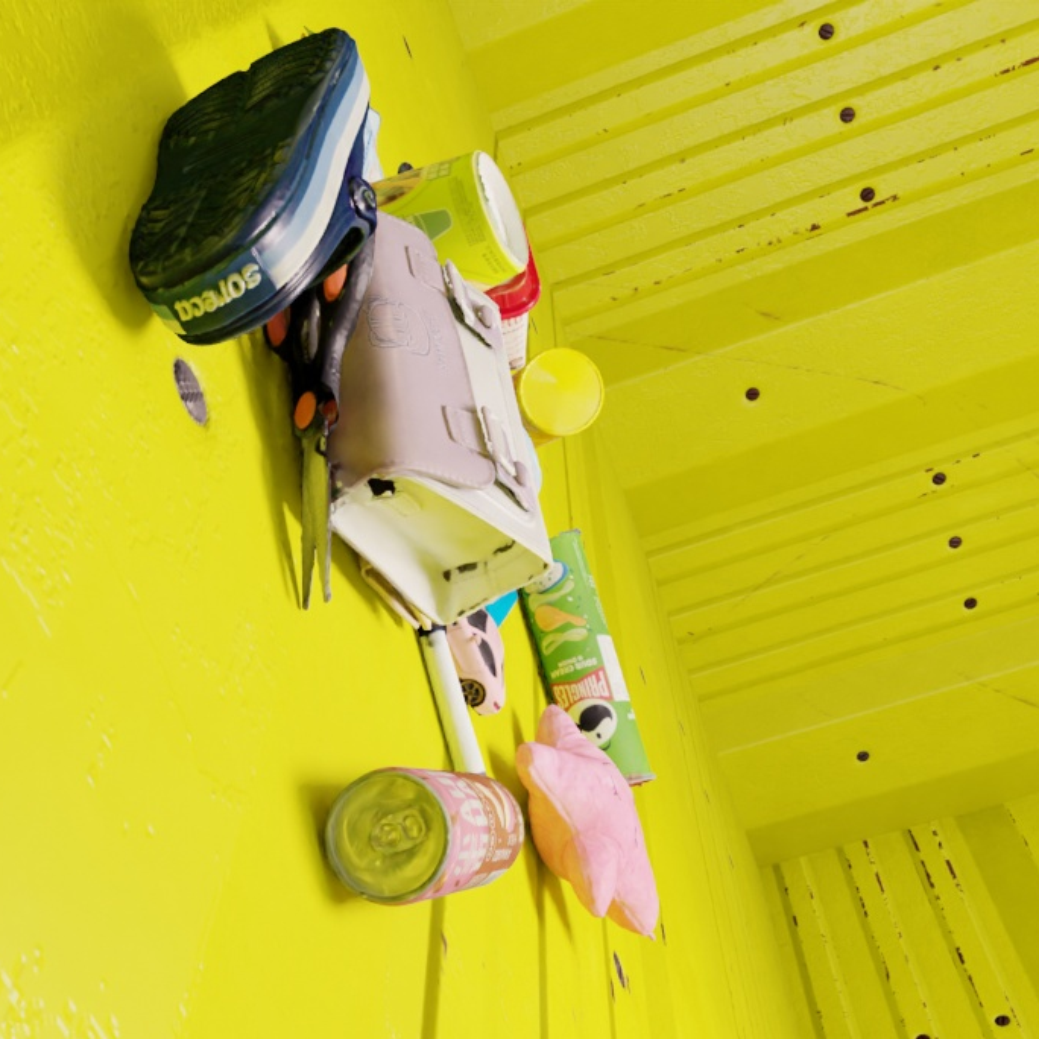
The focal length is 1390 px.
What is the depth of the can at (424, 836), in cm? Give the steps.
Edge pixels: (324, 835), (524, 835)
Real size parallel to the image plane ≈ 9.2 cm
Size in the image = 524 − 324 = 200 px
Distance from the camera = focal length × real size / size in the image = 1390 × 9.2 / 200 = 63.9 cm
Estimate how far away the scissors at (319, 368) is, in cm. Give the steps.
Edge pixels: (357, 177), (300, 607)
Real size parallel to the image plane ≈ 21.8 cm
Size in the image = √((357 − 300)² + (607 − 177)²) = 434 px
Distance from the camera = focal length × real size / size in the image = 1390 × 21.8 / 434 = 69.8 cm
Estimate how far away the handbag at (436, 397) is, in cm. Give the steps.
Edge pixels: (407, 222), (425, 631)
Real size parallel to the image plane ≈ 22.7 cm
Size in the image = √((425 − 407)² + (631 − 222)²) = 409 px
Distance from the camera = focal length × real size / size in the image = 1390 × 22.7 / 409 = 77.1 cm
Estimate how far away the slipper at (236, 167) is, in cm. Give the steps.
Edge pixels: (344, 30), (186, 341)
Real size parallel to the image plane ≈ 16.0 cm
Size in the image = √((344 − 186)² + (341 − 30)²) = 349 px
Distance from the camera = focal length × real size / size in the image = 1390 × 16.0 / 349 = 63.7 cm
